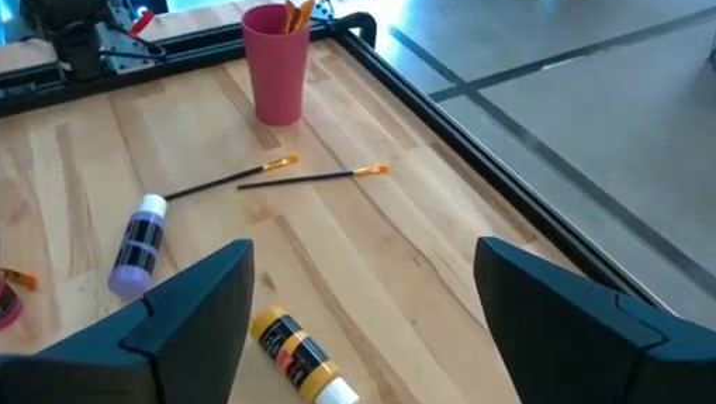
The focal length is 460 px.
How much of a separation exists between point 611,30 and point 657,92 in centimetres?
59.7

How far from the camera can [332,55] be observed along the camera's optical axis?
2.263 ft

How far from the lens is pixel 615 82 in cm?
228.7

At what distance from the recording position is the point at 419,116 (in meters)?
0.604

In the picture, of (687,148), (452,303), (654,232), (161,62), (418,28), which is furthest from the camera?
(418,28)

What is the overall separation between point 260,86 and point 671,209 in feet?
5.750

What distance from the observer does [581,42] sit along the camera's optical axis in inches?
99.39

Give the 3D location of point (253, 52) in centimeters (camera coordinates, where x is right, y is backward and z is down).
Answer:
(-11.6, -49.7, -16.6)

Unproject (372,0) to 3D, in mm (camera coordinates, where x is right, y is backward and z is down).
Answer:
(82, -2681, -1197)

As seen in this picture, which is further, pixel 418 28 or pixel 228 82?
pixel 418 28

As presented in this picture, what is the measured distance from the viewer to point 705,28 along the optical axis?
2723 millimetres

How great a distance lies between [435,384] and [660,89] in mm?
2456

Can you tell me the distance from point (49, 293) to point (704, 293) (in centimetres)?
176.2

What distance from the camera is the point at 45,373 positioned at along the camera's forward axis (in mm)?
38

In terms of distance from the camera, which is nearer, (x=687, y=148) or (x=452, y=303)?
(x=452, y=303)

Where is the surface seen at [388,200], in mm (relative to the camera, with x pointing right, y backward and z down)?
(33, -505, -2)

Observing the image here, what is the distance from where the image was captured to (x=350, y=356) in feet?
1.264

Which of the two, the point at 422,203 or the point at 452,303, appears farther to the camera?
the point at 422,203

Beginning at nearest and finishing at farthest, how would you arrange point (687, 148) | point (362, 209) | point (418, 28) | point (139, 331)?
point (139, 331), point (362, 209), point (687, 148), point (418, 28)

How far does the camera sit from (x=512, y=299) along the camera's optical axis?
0.093 metres

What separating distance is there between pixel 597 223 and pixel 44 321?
5.565 feet

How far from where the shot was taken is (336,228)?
1.547ft

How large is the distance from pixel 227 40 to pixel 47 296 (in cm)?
45.1
